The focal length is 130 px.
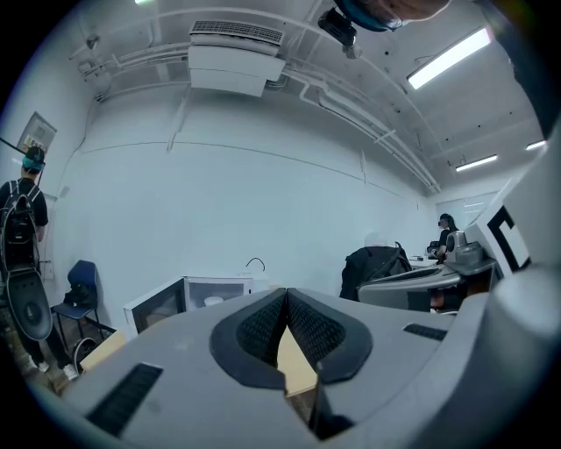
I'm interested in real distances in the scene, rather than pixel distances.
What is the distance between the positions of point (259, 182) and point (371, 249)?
3.717ft

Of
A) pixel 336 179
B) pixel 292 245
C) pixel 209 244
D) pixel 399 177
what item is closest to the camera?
pixel 209 244

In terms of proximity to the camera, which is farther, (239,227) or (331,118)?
(331,118)

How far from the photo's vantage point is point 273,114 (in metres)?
1.415

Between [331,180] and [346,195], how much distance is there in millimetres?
300

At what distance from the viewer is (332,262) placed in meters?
1.437

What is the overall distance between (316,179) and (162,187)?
5.228 ft

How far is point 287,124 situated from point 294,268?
172.3cm

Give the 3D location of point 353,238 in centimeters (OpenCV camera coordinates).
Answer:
(92.2, 19.9, 160.2)

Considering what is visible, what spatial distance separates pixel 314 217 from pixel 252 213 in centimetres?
65.8

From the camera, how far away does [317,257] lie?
1.371m

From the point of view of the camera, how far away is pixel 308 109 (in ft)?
5.416

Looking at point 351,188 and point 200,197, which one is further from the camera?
point 351,188

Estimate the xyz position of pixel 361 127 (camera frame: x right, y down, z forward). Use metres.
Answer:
(1.117, -1.371, 1.473)

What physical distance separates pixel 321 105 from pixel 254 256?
1.880 metres

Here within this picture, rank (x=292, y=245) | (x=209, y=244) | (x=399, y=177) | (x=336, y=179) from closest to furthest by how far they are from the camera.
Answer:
(x=209, y=244) → (x=292, y=245) → (x=336, y=179) → (x=399, y=177)

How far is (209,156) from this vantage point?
1093 millimetres

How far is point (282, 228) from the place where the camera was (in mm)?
1271

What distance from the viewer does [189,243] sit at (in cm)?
96.0

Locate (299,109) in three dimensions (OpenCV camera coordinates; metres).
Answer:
(0.240, -1.692, 1.584)

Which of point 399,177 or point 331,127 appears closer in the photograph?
point 331,127

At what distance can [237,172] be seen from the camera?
1179 mm

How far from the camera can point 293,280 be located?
124.4 centimetres
